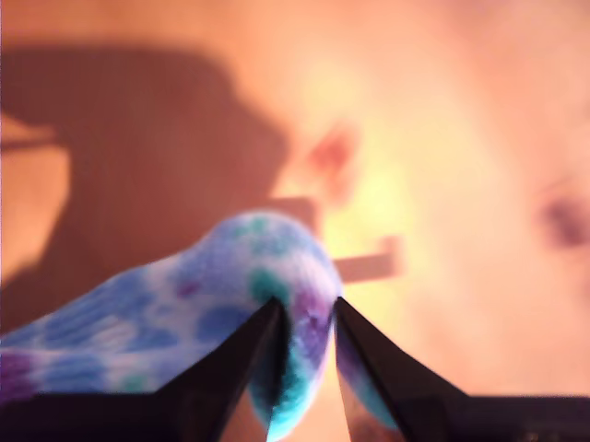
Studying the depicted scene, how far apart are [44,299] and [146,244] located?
1.63 inches

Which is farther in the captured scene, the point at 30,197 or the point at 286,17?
the point at 286,17

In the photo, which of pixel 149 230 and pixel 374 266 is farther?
pixel 374 266

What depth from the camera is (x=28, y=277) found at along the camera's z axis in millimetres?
158

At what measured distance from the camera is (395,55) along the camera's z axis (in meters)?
0.208

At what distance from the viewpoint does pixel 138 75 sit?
0.557 ft

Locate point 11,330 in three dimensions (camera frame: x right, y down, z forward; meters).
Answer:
(-0.107, 0.041, 0.156)

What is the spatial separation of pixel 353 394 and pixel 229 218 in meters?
0.100

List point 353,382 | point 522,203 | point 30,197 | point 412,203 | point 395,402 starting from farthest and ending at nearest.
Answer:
point 522,203 → point 412,203 → point 30,197 → point 353,382 → point 395,402

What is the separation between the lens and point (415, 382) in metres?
0.082

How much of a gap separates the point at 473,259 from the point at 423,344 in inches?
2.08

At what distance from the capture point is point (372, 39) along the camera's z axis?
20.4 cm

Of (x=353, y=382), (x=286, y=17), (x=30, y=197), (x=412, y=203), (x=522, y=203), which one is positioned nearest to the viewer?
(x=353, y=382)

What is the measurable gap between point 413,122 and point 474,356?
5.03 inches

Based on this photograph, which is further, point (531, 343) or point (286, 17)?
point (531, 343)

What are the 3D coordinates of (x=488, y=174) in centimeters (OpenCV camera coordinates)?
(10.1, -2.5, 22.7)

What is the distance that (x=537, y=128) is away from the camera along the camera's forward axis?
23.9 cm

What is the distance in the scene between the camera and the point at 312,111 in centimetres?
19.4

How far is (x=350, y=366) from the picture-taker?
10.5 cm

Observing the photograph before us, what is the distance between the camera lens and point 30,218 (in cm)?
15.9

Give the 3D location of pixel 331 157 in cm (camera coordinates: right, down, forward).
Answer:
(1.4, -3.0, 19.7)

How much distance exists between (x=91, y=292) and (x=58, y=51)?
9.3 cm

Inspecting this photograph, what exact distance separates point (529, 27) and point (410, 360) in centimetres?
22.8
